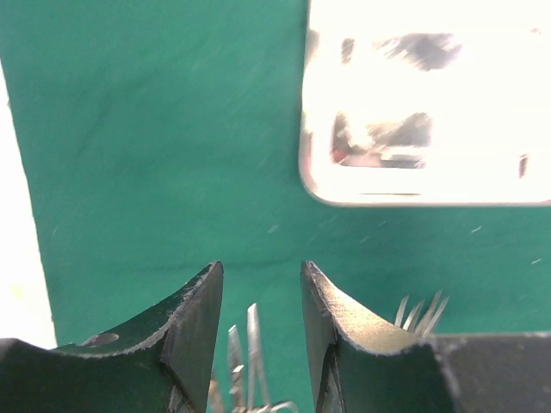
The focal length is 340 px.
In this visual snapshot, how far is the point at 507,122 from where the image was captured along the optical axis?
26.0 centimetres

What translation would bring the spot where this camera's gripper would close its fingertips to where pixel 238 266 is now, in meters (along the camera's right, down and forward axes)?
(-0.026, 0.020, 0.116)

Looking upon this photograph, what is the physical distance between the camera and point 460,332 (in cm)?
31.9

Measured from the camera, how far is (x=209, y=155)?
23.5 cm

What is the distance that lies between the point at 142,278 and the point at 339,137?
182mm

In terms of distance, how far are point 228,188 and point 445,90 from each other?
0.17m

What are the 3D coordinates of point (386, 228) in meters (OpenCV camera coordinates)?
(0.086, 0.016, 0.273)

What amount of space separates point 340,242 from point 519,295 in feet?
0.64

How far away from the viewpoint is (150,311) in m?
0.09

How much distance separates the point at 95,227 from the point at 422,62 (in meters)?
0.26

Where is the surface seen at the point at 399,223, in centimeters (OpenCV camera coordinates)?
(9.7, 1.1, 27.4)

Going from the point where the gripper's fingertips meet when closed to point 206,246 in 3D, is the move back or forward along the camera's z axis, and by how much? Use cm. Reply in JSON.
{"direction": "forward", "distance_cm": 10.7}

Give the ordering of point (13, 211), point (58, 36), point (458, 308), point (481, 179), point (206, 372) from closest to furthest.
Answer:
point (206, 372) < point (58, 36) < point (13, 211) < point (481, 179) < point (458, 308)

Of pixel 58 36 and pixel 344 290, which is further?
pixel 344 290

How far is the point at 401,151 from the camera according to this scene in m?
0.25

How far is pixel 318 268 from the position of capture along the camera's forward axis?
10.82 inches

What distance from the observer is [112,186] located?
0.23 meters

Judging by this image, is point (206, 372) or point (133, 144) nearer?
point (206, 372)

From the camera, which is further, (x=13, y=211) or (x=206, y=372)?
(x=13, y=211)

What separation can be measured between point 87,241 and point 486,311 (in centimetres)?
35.3

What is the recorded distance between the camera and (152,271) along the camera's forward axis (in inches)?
10.04

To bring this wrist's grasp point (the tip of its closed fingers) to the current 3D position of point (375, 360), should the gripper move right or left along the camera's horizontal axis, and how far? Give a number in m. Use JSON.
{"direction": "right", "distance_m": 0.020}

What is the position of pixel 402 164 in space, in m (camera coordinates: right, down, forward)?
(0.093, -0.034, 0.258)

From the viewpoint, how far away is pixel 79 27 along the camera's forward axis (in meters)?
0.20

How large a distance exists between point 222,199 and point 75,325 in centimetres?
15.4

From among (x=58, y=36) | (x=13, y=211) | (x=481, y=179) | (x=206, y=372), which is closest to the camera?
(x=206, y=372)

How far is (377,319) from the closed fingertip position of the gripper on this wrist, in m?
0.07
